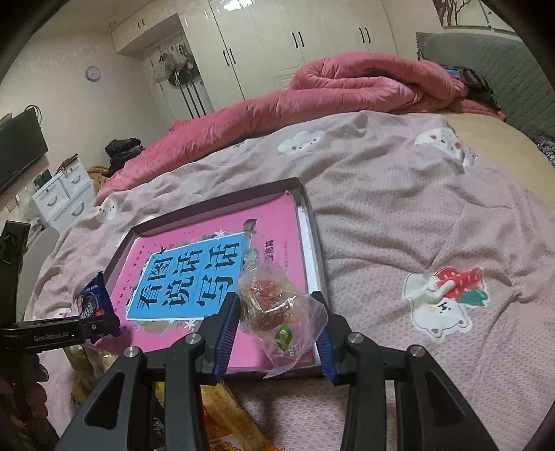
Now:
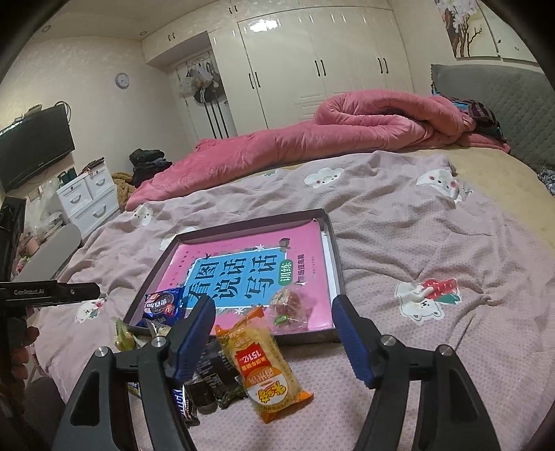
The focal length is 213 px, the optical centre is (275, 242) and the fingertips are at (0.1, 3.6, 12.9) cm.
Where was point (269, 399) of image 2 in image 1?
out of view
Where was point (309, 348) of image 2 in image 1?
[280, 384]
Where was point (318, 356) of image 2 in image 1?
[292, 395]
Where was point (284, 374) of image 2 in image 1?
[238, 433]
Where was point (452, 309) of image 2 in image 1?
[482, 315]
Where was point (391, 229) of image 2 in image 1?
[389, 199]
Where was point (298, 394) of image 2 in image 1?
out of view
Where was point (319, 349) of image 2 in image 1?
[294, 387]
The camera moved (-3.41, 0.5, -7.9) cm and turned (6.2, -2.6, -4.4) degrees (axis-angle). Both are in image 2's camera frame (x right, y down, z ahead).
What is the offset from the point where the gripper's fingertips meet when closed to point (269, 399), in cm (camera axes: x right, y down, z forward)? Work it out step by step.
Match in image 1: out of view, so can't triangulate
Depth by eye ≈ 14.1 cm
Right of the camera ≈ -0.5 cm
Down from the camera ≈ 12.9 cm
Offset = (right, down, depth) - fingertips = (-0.5, 12.9, 14.1) - (0.1, 3.6, 12.9) = (-0.6, 9.3, 1.2) cm
Between the fingers? no
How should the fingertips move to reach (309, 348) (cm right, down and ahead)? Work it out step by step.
Match in image 1: (280, 384)
Lens distortion: too large to triangulate
Depth by eye ≈ 19.0 cm
Right of the camera ≈ 3.3 cm
Down from the camera ≈ 10.4 cm
Offset = (right, down, depth) - fingertips = (3.3, 10.4, 19.0) - (0.1, 3.6, 12.9) = (3.2, 6.8, 6.1) cm
Between the fingers? no
